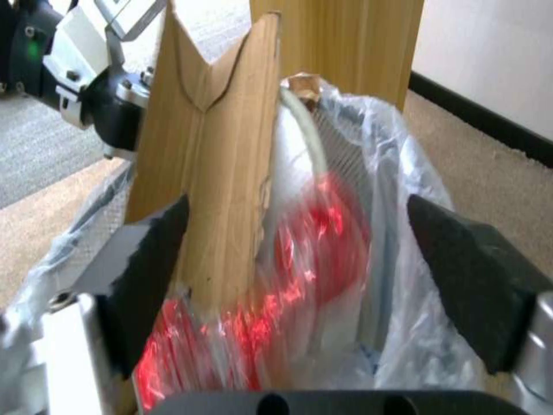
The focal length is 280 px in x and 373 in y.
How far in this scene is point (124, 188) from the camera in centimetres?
19.4

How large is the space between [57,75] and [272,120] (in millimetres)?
131

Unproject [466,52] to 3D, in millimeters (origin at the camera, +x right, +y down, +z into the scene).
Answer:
(537, -337, 781)

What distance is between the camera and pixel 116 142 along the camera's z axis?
17.0 cm

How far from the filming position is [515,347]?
0.075m

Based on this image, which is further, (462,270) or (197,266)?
(197,266)

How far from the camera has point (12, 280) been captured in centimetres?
65.4

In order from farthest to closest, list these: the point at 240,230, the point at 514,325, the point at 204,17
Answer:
the point at 204,17
the point at 240,230
the point at 514,325

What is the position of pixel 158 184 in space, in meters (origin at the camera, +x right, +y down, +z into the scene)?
(-0.065, -0.010, 0.151)

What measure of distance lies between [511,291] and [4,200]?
3.881ft

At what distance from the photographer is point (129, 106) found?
0.167 meters

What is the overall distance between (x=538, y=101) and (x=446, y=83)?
0.234m

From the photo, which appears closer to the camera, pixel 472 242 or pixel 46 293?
pixel 472 242

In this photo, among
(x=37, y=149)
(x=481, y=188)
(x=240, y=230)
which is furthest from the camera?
(x=37, y=149)

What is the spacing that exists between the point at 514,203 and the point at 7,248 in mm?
1272

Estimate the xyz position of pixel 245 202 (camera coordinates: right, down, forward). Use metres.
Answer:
(-0.017, -0.003, 0.144)

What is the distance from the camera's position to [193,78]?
0.174m

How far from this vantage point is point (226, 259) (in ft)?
0.469

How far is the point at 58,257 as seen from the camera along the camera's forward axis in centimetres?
17.1

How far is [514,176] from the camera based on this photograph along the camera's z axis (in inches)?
27.41

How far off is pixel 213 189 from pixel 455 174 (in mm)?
762

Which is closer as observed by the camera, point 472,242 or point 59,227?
point 472,242

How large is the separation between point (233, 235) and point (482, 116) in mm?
919
